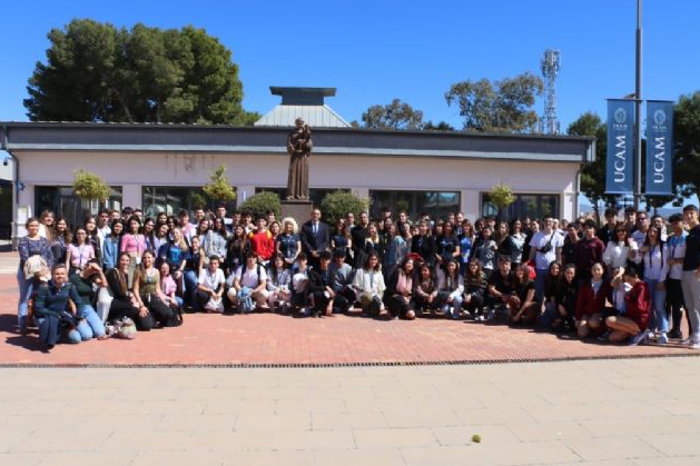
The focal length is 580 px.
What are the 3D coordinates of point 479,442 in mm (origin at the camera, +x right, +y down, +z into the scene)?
(1005, 1629, 4492)

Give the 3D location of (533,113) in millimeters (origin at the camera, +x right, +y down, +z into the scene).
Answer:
(17141, -11112, 53955)

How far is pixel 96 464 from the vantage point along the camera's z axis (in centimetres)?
400

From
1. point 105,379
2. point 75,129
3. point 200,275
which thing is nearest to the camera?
point 105,379

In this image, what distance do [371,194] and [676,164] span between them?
23.6 m

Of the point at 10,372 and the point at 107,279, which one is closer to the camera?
the point at 10,372

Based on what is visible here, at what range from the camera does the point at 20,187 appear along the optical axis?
24.2 metres

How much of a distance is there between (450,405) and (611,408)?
149cm

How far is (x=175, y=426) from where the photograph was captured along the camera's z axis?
188 inches

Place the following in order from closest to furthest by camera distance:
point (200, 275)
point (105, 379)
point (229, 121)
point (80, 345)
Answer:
point (105, 379)
point (80, 345)
point (200, 275)
point (229, 121)

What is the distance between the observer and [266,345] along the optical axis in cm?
801

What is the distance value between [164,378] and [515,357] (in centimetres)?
433

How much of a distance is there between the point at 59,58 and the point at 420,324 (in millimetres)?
34070

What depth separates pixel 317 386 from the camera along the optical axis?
19.8ft

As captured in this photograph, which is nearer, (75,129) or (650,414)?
(650,414)

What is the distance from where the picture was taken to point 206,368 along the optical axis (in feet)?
22.3

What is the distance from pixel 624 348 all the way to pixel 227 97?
128ft

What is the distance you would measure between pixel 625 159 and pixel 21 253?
1407cm

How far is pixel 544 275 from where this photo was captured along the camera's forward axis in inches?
394

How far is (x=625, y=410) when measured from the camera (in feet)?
17.4

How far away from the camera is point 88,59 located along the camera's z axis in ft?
116

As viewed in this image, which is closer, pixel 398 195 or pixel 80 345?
pixel 80 345

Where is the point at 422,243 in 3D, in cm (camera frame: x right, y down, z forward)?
(142, 20, 1130)
